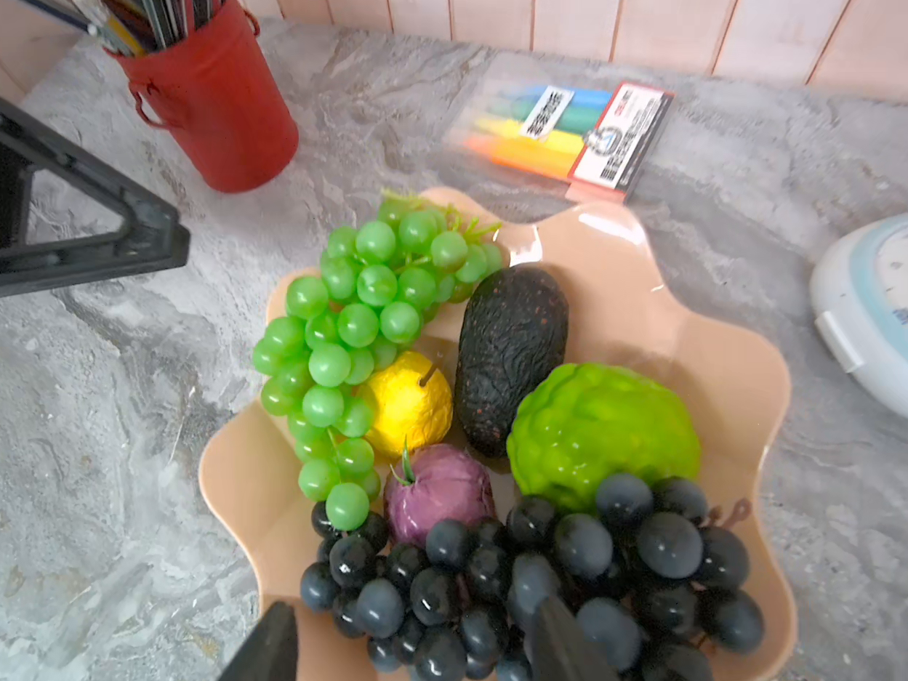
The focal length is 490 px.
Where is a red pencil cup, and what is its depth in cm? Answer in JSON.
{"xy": [209, 89], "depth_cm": 33.3}
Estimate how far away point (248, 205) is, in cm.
39.8
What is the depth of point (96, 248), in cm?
14.2
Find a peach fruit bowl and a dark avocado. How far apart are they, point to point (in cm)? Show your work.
Peach fruit bowl: at (722, 367), depth ≈ 21.0 cm
Dark avocado: at (519, 309), depth ≈ 22.9 cm
Gap in the image plane ≈ 8.7 cm
Depth gap = 22.9 − 21.0 = 1.9 cm
Distance = √(gap in the image plane² + depth gap²) = √(8.7² + 1.9²) = 8.9 cm
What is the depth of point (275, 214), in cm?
38.7
